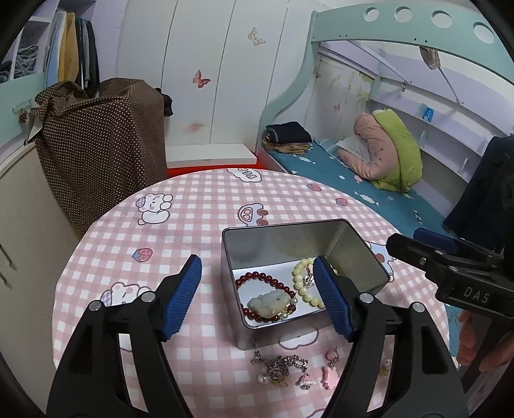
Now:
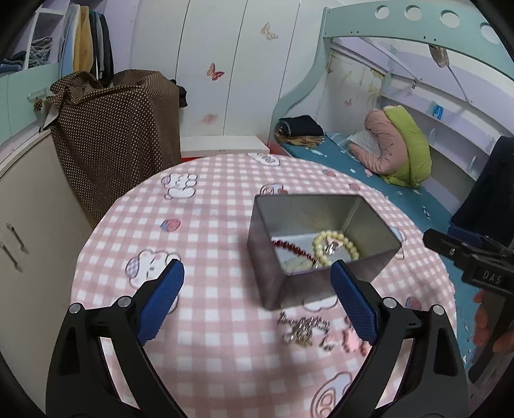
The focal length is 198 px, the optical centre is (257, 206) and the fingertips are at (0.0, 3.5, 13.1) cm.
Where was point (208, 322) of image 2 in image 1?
[180, 360]
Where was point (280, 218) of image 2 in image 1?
[256, 247]
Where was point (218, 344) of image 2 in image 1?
[190, 383]
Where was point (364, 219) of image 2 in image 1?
[350, 242]
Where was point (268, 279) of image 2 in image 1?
[237, 317]
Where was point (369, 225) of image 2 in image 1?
[356, 249]
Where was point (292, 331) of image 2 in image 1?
[267, 370]
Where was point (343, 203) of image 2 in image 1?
[326, 228]
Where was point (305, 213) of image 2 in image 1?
[283, 242]
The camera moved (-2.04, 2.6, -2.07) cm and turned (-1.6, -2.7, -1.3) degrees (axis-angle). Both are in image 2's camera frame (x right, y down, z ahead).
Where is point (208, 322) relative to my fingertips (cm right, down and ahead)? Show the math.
In image 1: (180, 360)
Lens distortion: too large to triangulate
Depth: about 14.9 cm
Right of the camera: about -4.3 cm
Down from the camera: about 10.2 cm
Offset = (right, down, depth) - fingertips = (-4.3, 10.2, 14.9) - (0.0, 3.5, 13.1) = (-4.3, 6.7, 1.8) cm
Between the fingers? no
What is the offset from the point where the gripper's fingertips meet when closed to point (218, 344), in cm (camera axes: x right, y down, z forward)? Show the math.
In image 1: (190, 383)
Lens distortion: too large to triangulate
Depth: about 13.4 cm
Right of the camera: about -3.3 cm
Down from the camera: about 11.6 cm
Offset = (right, down, depth) - fingertips = (-3.3, 11.6, 13.4) - (0.0, 3.5, 13.1) = (-3.3, 8.1, 0.3) cm
Between the fingers? no
